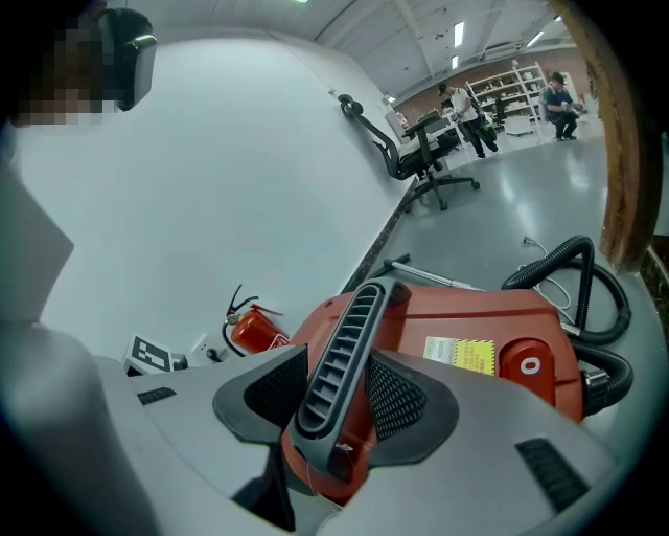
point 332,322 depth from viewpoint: 16 cm.
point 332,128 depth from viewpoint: 92 cm.
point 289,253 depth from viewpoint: 67 cm.
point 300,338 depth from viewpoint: 17 cm.
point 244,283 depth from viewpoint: 54 cm.
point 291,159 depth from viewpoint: 70 cm.
